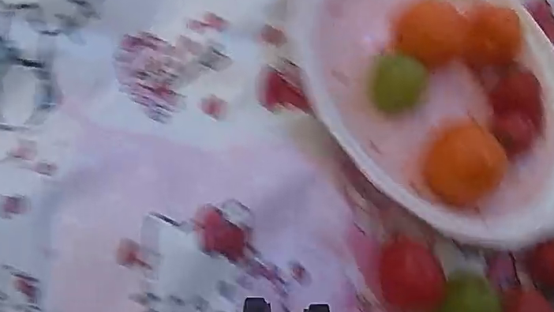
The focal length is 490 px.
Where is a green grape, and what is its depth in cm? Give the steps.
Position in the image: (399, 80)
Edge pixels: (395, 113), (401, 54)
Span in the image = √((401 − 395)² + (113 − 54)²) = 59 px
True span ≈ 3.1 cm
Distance = focal length × true span ÷ span in the image = 490 × 3.1 ÷ 59 = 25.7 cm
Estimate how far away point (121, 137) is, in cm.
18.9
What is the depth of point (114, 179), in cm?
17.3
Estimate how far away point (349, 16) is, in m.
0.263
